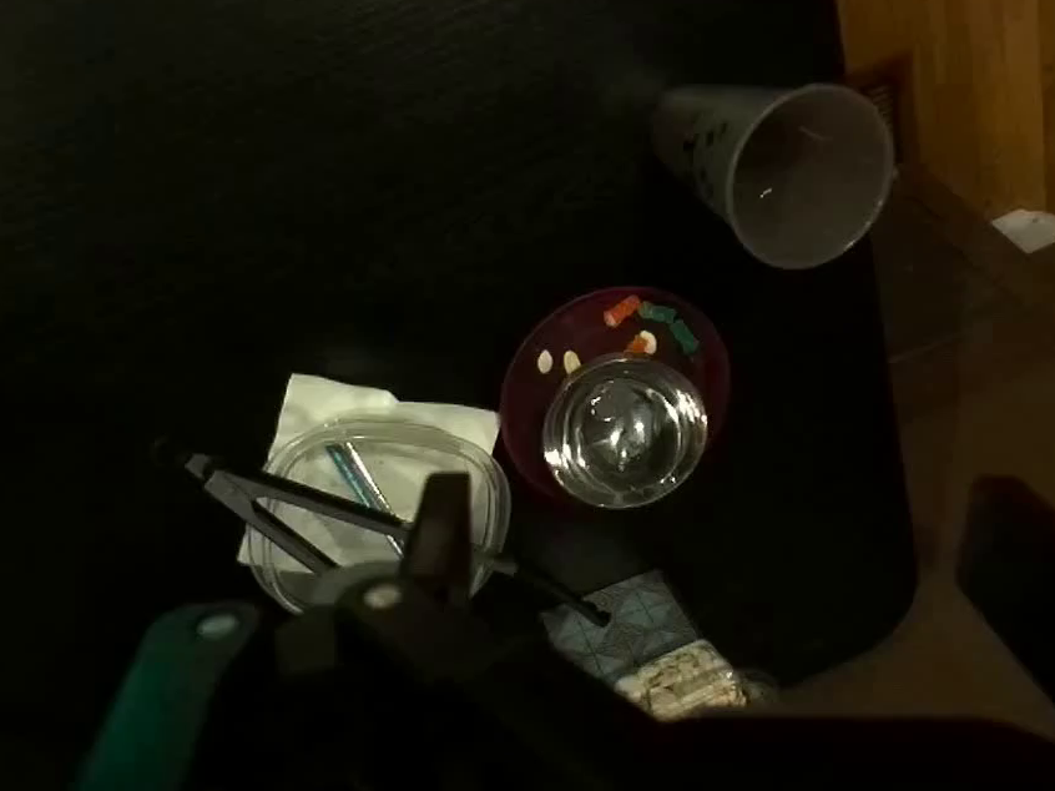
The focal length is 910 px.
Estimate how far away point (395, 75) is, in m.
0.582
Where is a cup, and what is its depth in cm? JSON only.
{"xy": [780, 152], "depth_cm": 58.4}
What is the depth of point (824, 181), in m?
0.546
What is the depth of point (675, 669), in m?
0.667
